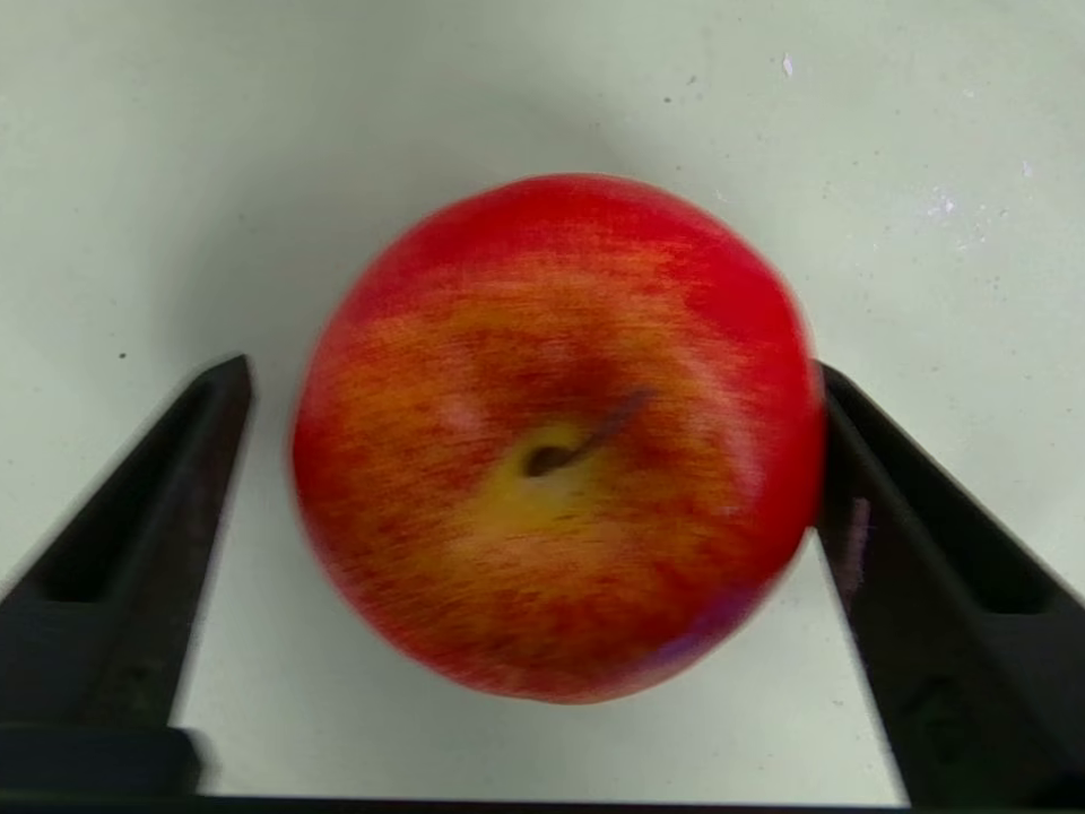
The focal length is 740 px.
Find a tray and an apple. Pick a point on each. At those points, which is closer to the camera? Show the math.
Tray: pixel (64, 196), depth ≈ 15.6 cm
Apple: pixel (562, 420), depth ≈ 9.2 cm
Depths: 9.2 < 15.6
Answer: apple
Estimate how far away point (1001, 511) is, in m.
0.16
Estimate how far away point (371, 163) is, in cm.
15.5
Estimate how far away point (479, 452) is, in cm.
9.3
